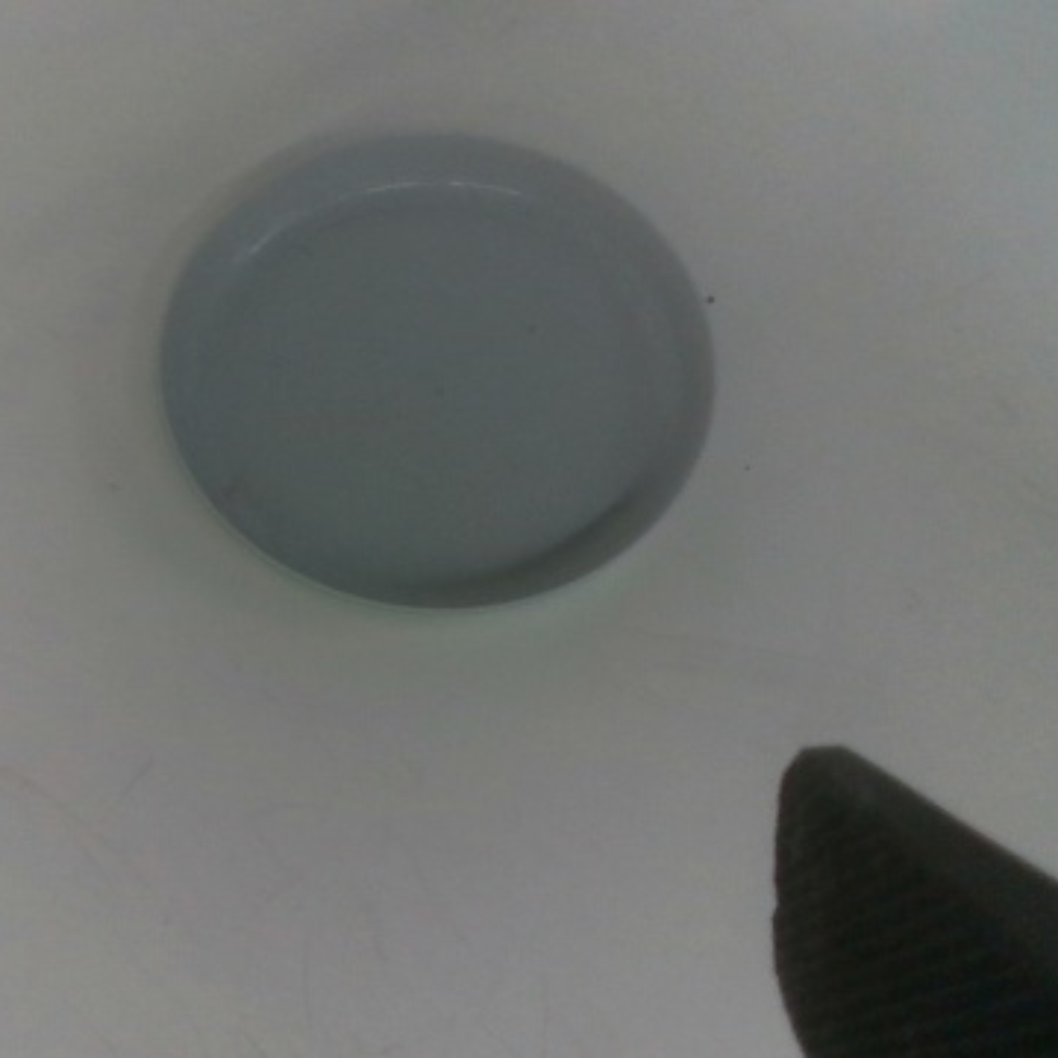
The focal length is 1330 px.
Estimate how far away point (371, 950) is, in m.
0.392
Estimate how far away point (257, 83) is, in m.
0.554
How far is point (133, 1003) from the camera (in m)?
0.384
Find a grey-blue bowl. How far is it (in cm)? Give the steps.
Pixel: (436, 371)
Edges: (160, 370), (712, 370)
Apparent size = 712 - 160 = 552 px
True size: about 19.8 cm
Depth = focal length * true size / apparent size = 1330 * 19.8 / 552 = 47.7 cm
